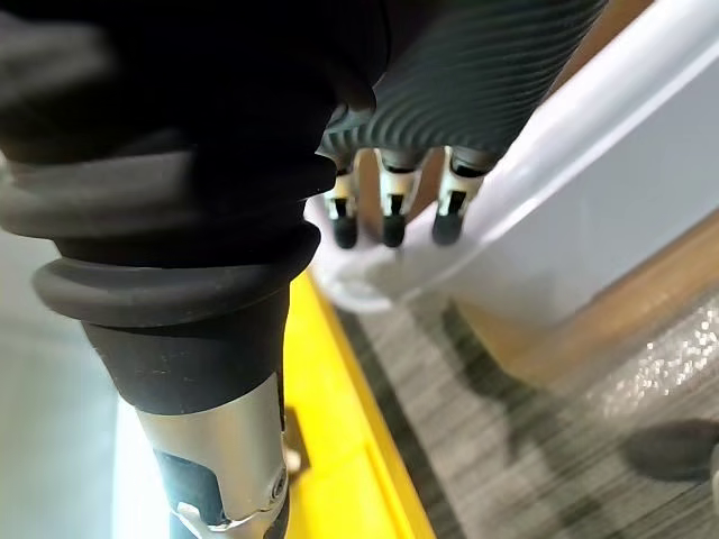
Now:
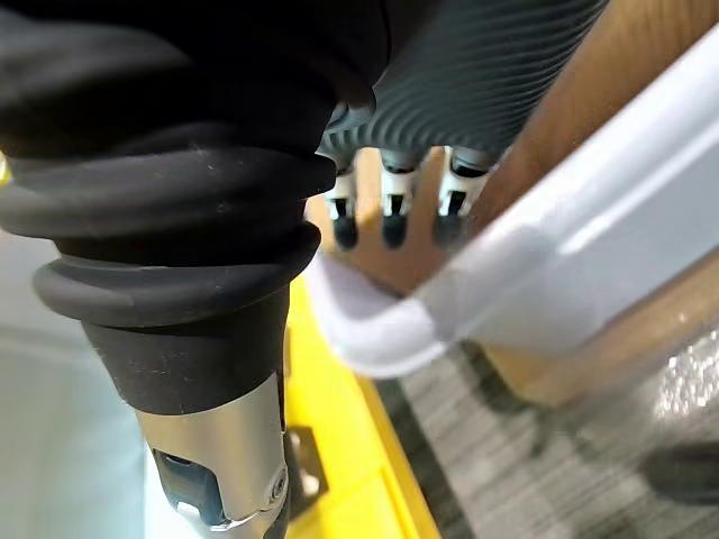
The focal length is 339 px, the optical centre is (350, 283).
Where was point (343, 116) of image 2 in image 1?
on the gripper
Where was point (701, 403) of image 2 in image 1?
[678, 382]
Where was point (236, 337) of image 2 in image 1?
on the gripper
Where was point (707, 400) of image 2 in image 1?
[684, 379]
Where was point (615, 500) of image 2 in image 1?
[595, 478]
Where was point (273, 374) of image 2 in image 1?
on the gripper
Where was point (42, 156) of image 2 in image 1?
on the gripper
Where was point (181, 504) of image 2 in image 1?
on the gripper
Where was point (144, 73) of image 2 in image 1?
on the gripper
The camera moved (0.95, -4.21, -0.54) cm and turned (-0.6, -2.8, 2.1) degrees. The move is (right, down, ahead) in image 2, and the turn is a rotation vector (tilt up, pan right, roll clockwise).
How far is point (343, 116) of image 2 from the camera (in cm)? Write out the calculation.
Match in image 1: it moves with the camera, so can't triangulate
Estimated depth ≈ 7.0 cm
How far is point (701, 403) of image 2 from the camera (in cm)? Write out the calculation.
Match in image 1: (678, 382)
Lens distortion: small
Corrected for the turn = (678, 382) rotated by (0.6, 2.8, -2.1) degrees = (714, 370)
Parallax in y = 370 - 403 = -33 px
Pixels from centre = 370 - 283 = 87 px
Depth = (focal length · move down - pixels from centre · move ahead) / parallax = (339 · (-4.21) - 87 · (-0.54)) / (-33) = (-1427.19 - (-46.98)) / (-33) = -1380.21 / (-33) = 41.8 cm
